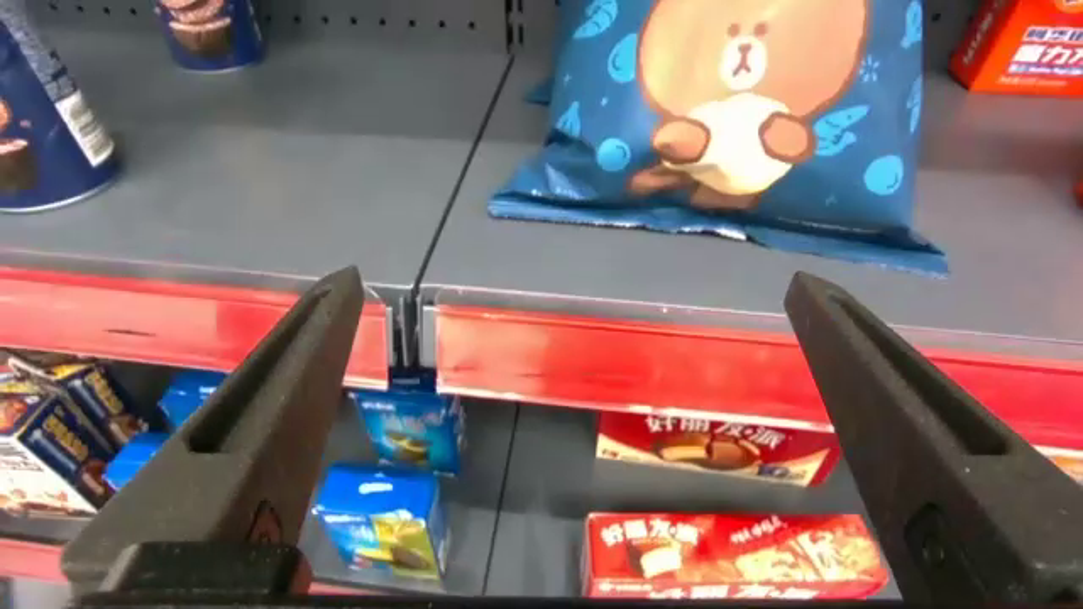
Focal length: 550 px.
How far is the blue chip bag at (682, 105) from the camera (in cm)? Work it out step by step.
Real size ≈ 17.0 cm
Edges: (554, 89), (918, 136)
Apparent size = √((918 - 554)² + (136 - 89)²) = 367 px
Distance = focal length × real size / apparent size = 550 × 17.0 / 367 = 25.5 cm
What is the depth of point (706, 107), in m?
0.253
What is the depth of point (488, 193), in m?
0.318
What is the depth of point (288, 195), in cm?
31.3
